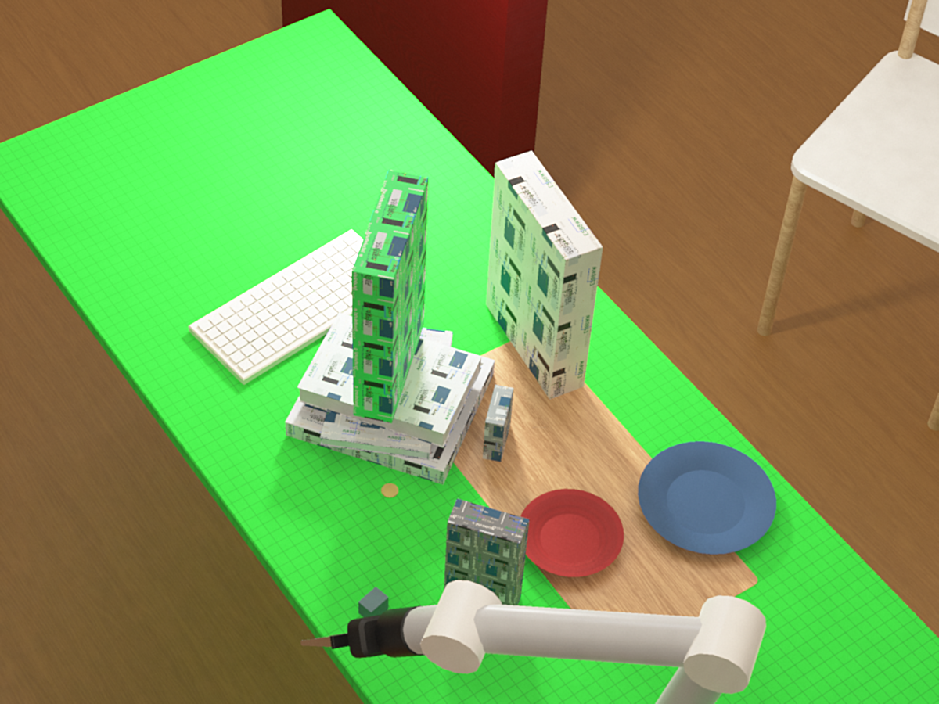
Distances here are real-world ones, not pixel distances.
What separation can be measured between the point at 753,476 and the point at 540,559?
326 mm

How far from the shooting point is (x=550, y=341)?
101.16 inches

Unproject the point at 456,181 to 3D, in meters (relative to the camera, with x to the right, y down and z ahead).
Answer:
(-0.020, -0.265, 2.921)

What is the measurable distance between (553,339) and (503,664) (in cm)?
45.6

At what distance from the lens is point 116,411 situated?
139.30 inches

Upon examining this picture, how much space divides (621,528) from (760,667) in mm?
259

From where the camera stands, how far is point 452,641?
6.582 feet

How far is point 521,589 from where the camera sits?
7.941 feet

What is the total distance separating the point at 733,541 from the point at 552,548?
24.1 centimetres

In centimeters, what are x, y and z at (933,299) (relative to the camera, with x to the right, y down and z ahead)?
(93.7, -10.7, 380.1)

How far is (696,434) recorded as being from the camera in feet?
8.593

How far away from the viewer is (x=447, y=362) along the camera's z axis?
258.3cm

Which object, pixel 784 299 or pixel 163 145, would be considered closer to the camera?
pixel 163 145

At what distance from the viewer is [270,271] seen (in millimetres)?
2784

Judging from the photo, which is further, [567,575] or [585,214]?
[585,214]

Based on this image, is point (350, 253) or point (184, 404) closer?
point (184, 404)

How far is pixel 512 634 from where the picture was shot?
2005 mm
